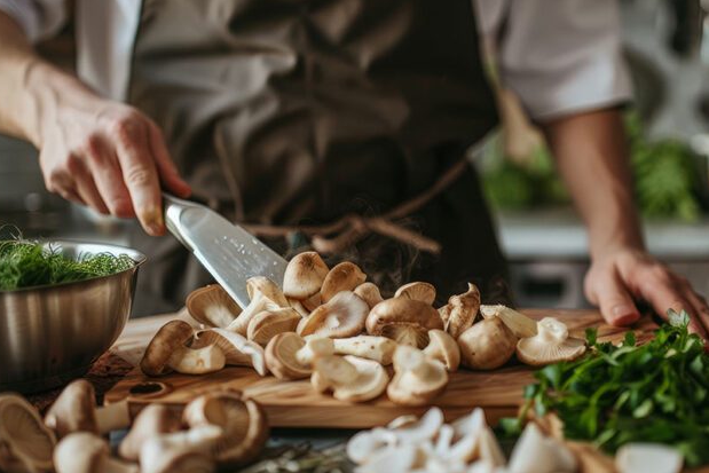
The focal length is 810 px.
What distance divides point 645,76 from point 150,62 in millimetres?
2329

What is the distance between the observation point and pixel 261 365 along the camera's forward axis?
0.95m

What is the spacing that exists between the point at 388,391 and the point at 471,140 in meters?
0.85

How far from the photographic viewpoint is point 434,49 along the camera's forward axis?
61.4 inches

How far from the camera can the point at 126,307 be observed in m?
0.99

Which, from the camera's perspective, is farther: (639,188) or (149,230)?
(639,188)

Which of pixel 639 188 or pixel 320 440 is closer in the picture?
pixel 320 440

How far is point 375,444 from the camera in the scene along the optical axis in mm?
786

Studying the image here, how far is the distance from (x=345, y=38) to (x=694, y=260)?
1.49 metres

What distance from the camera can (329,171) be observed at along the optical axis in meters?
1.50

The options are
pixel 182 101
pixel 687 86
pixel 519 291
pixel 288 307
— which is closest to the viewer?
pixel 288 307

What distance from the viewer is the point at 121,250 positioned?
1098 millimetres

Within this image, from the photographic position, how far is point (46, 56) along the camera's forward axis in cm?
283

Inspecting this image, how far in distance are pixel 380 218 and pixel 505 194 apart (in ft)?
4.57

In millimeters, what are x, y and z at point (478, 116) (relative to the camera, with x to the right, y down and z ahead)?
(246, -239, 1616)

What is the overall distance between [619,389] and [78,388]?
538mm

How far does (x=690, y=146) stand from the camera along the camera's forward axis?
10.2ft

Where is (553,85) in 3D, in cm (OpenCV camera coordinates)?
(44, -33, 180)

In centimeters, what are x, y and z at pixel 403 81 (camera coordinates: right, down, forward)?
(9, -29, 152)

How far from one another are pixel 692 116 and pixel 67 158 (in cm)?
277

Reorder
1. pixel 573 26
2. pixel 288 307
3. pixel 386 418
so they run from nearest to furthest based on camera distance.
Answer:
pixel 386 418
pixel 288 307
pixel 573 26

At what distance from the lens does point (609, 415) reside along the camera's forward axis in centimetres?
80

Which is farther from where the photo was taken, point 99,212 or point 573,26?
point 573,26
